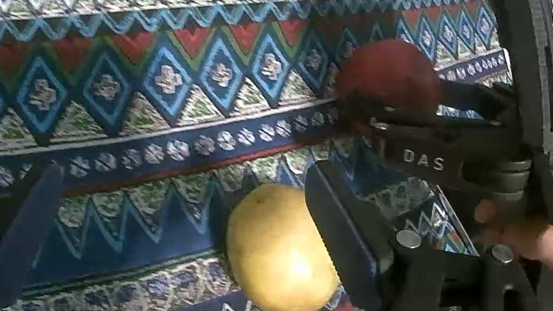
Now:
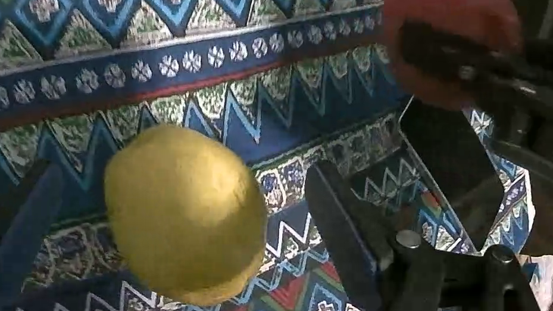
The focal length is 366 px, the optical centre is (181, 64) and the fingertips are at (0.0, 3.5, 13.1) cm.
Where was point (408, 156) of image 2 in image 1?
[440, 201]
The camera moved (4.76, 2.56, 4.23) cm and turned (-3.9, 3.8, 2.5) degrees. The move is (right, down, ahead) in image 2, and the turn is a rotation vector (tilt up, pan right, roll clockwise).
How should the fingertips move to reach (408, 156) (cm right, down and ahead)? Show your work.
In image 1: (440, 201)
Lens distortion: too large to triangulate
Depth by eye: about 22.2 cm
Right of the camera: about 16.5 cm
Down from the camera: about 6.6 cm
Offset = (right, down, depth) - fingertips = (16.5, 6.6, 22.2) - (0.0, 3.5, 13.1) = (16.5, 3.1, 9.1) cm
Between the fingers? no
